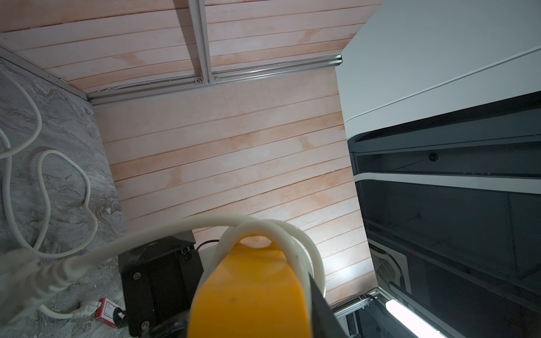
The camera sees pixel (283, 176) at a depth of 31.5 inches.
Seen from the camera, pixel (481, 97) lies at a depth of 46.9 inches.
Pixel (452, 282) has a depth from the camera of 74.8 inches.
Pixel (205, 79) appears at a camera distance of 25.4 inches.
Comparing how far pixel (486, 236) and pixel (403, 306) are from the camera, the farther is pixel (486, 236).
